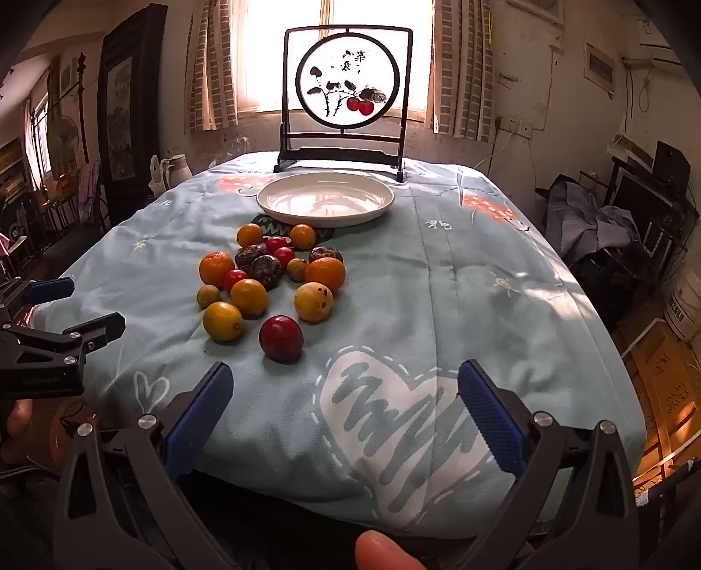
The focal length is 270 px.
The camera is separated from the yellow lemon-like fruit at [222, 321] by 225 mm.
For the spotted yellow pear-shaped fruit at [312, 301] versus the dark red plum at [281, 339], the deeper object is the spotted yellow pear-shaped fruit.
In the comparison between point [211, 402] and point [419, 109], the closer to the camera is point [211, 402].
Measured from the camera, point [246, 128] is 1242 mm away.
